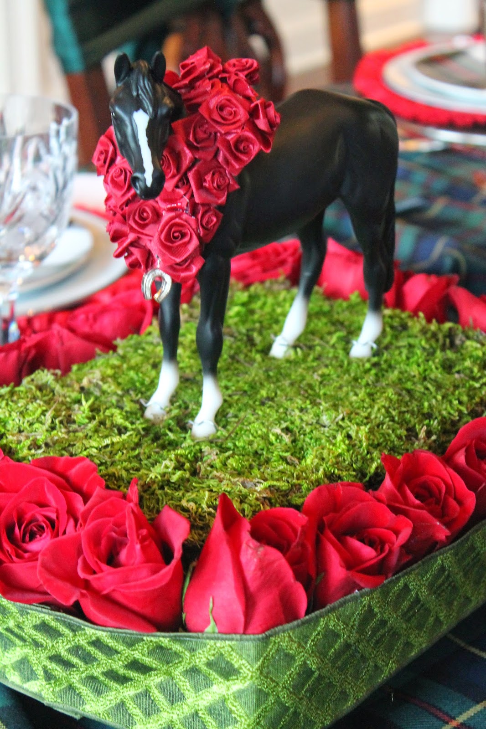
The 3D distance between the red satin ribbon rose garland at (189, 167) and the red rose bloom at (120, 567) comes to 198 mm.
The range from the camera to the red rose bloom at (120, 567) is 565 mm.
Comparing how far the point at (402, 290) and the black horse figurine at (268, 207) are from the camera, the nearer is the black horse figurine at (268, 207).
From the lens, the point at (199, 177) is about 610 mm away.
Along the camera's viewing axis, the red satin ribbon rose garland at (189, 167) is 610 mm out.
